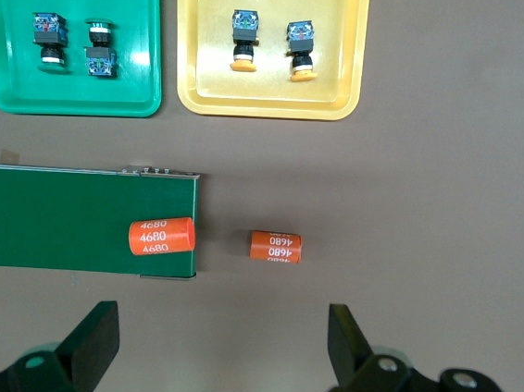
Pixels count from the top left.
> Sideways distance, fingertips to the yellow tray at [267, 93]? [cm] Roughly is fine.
4 cm to the right
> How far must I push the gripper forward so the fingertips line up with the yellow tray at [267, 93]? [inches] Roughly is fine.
16 in
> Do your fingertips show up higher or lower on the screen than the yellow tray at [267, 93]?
lower
